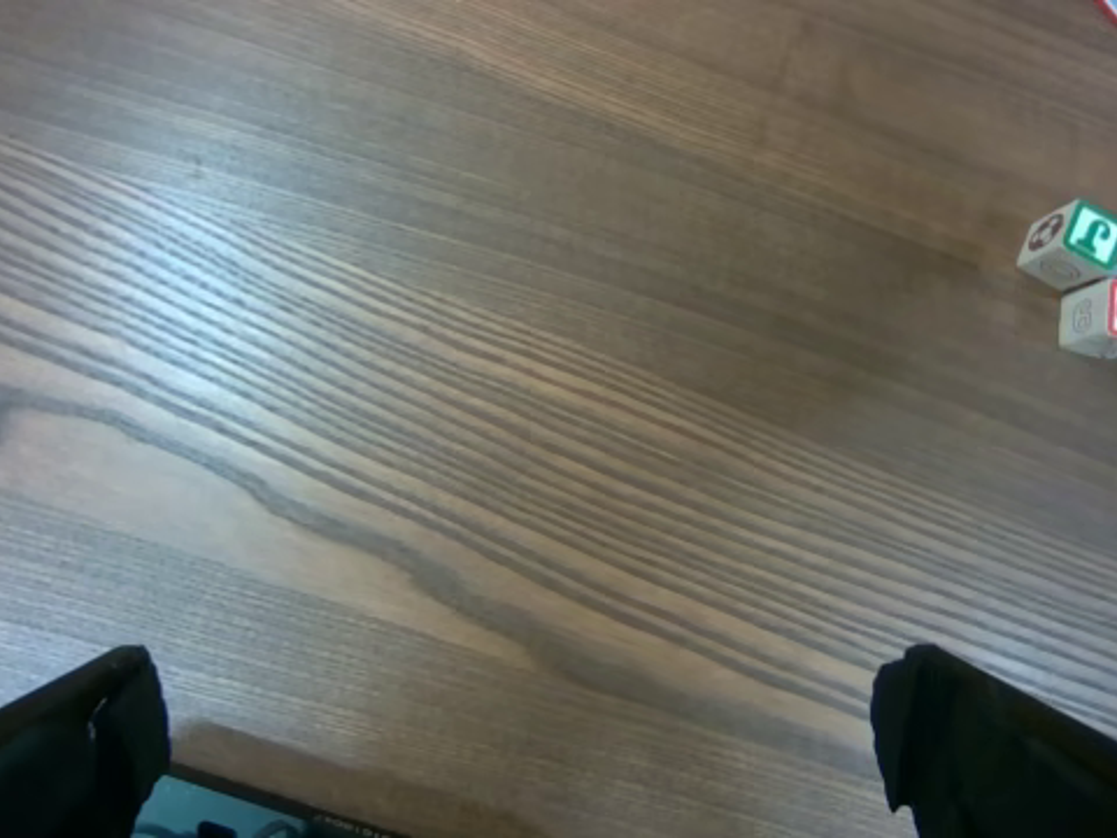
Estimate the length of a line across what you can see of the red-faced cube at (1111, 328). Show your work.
Actual size ≈ 3.8 cm
Edges: (1111, 280), (1111, 357)
Size in the image = 357 - 280 = 77 px
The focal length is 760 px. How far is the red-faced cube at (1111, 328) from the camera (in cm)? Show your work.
Depth = focal length · actual size / size in the image = 760 · 3.8 / 77 = 37.5 cm
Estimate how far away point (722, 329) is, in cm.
37.0
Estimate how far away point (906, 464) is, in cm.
36.8
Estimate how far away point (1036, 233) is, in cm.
38.9
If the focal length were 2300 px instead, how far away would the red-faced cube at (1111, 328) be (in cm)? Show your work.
Depth = focal length · actual size / size in the image = 2300 · 3.8 / 77 = 113.5 cm
